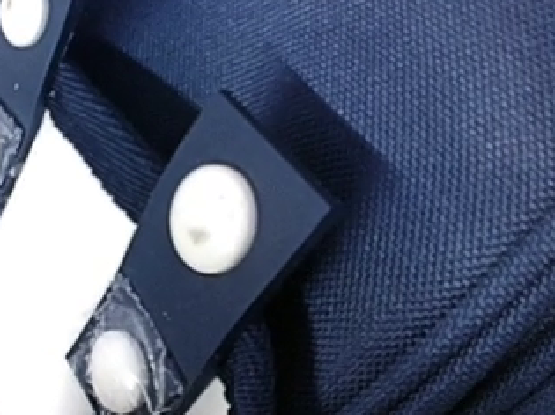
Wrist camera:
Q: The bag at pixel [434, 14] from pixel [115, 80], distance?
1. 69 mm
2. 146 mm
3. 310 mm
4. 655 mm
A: 1
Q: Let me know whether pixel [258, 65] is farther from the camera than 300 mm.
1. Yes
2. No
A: 2
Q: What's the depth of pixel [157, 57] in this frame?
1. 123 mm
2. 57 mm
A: 1
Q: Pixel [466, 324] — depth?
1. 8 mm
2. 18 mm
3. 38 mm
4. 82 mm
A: 4
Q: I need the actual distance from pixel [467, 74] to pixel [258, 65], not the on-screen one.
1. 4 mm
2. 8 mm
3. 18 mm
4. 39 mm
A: 4
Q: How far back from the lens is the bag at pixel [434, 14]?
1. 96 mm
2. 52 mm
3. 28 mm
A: 1
